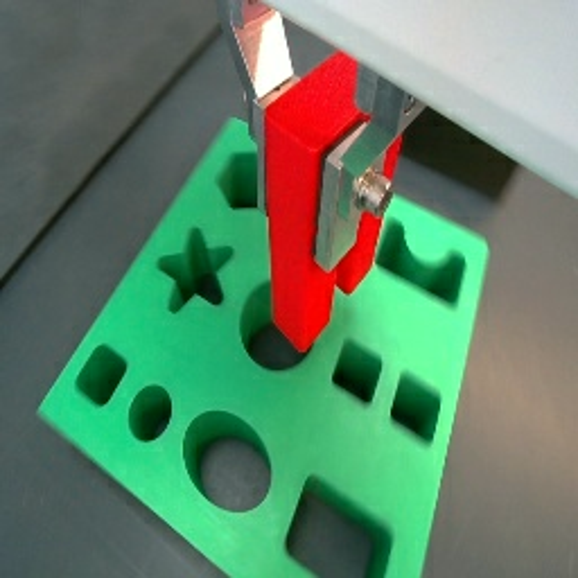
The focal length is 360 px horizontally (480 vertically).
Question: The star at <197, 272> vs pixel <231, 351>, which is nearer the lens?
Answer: pixel <231, 351>

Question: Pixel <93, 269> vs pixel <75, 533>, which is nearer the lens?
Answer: pixel <75, 533>

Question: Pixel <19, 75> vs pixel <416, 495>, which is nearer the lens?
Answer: pixel <416, 495>

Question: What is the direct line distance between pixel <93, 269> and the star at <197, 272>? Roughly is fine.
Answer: 4 inches

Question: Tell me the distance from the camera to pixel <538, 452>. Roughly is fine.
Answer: 10 inches

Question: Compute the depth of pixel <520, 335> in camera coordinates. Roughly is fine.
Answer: 11 inches

